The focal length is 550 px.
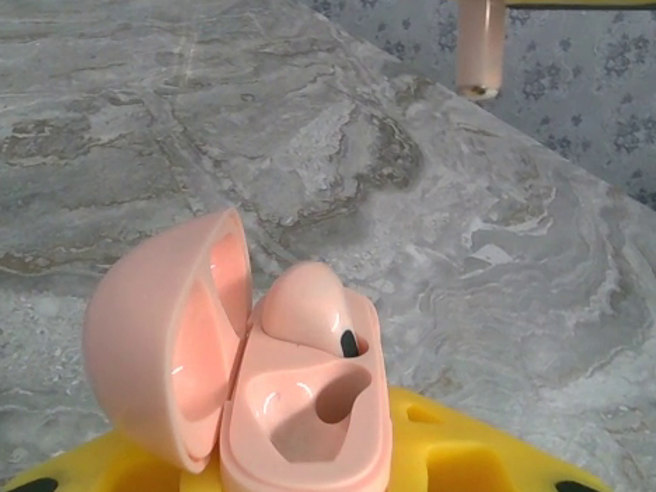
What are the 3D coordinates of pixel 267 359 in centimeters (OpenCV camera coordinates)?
(-0.8, 1.5, 7.6)

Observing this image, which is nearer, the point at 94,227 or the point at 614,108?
the point at 94,227

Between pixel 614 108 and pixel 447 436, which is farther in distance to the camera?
pixel 614 108

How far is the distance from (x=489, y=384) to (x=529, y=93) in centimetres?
43.2

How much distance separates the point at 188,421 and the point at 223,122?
0.383 meters

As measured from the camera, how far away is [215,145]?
0.398 meters

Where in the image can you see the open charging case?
(262, 477)

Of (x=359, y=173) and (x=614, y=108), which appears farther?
(x=614, y=108)

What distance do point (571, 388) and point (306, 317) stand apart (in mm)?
323

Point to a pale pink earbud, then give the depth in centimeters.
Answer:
[481,28], 6.9 centimeters

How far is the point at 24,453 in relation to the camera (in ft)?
0.714

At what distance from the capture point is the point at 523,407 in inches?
12.97

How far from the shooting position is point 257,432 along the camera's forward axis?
0.213 feet

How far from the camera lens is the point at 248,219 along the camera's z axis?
1.170ft

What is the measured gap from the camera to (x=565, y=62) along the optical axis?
2.012 ft

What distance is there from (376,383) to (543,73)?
25.23 inches

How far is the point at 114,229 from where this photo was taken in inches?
12.28

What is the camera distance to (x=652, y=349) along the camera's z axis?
1.347 ft

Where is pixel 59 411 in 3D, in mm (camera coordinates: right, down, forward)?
(-116, 71, 234)
